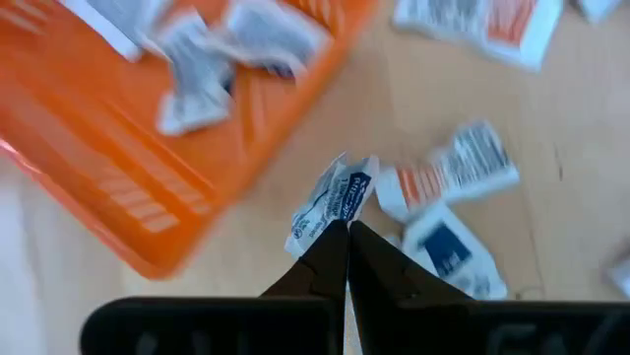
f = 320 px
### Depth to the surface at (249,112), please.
14.3 cm

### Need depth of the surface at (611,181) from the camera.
12.1 cm

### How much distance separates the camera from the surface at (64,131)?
15.3 cm

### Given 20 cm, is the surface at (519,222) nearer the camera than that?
Yes

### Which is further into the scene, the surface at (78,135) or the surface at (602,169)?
The surface at (78,135)

